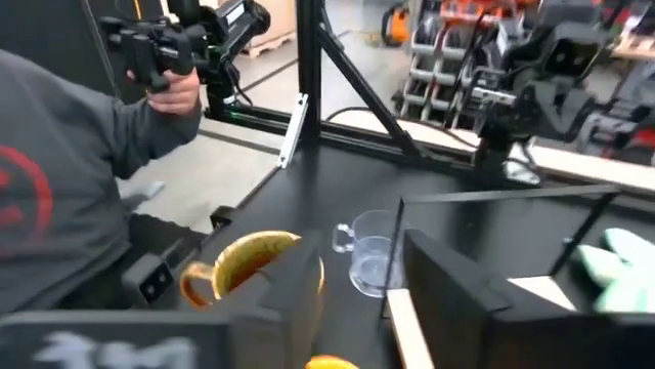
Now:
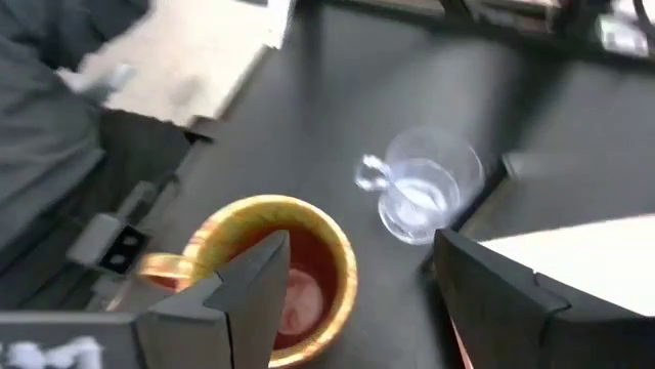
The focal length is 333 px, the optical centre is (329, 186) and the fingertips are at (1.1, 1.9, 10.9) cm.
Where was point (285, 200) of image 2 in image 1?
[283, 234]
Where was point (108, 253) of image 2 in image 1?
[146, 282]
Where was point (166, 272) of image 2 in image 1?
[202, 272]
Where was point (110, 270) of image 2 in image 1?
[144, 297]
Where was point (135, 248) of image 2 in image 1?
[162, 285]
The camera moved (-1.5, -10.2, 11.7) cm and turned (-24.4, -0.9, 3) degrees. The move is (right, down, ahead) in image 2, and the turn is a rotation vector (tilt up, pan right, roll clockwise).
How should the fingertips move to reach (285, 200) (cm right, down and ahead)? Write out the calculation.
In image 1: (283, 234)
Lens distortion: small
With the camera's turn undone = (283, 234) rotated by (24.4, 0.9, -3) degrees = (286, 92)
Disparity in y = 92 - 200 = -108 px
Pixels from centre = 92 - 186 = -94 px
Depth = (focal length × move down - pixels from centre × move ahead) / disparity = (333 × (-10.2) - (-94) × 11.7) / (-108) = (-3396.6 - (-1099.8)) / (-108) = -2296.8 / (-108) = 21.3 cm
Right of the camera = (x - centre x) × depth / focal length = (285 - 329) × 21.3 / 333 = -2.8 cm
Down from the camera = (y - centre y) × depth / focal length = (200 - 186) × 21.3 / 333 = 0.9 cm
From the fingertips = (right, down, depth) - fingertips = (-2.8, 0.9, 21.3) - (1.1, 1.9, 10.9) = (-3.9, -1.0, 10.4) cm
Between the fingers? no
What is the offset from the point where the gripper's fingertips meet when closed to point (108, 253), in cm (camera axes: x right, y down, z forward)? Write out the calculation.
In image 1: (146, 282)
Lens distortion: small
With the camera's turn undone = (146, 282) rotated by (24.4, 0.9, -3) degrees = (160, 146)
Disparity in y = 146 - 253 = -107 px
Pixels from centre = 146 - 186 = -40 px
Depth = (focal length × move down - pixels from centre × move ahead) / disparity = (333 × (-10.2) - (-40) × 11.7) / (-107) = (-3396.6 - (-468)) / (-107) = -2928.6 / (-107) = 27.4 cm
Right of the camera ≈ -18.4 cm
Down from the camera ≈ 5.6 cm
From the fingertips = (right, down, depth) - fingertips = (-18.4, 5.6, 27.4) - (1.1, 1.9, 10.9) = (-19.5, 3.7, 16.5) cm
Between the fingers? no
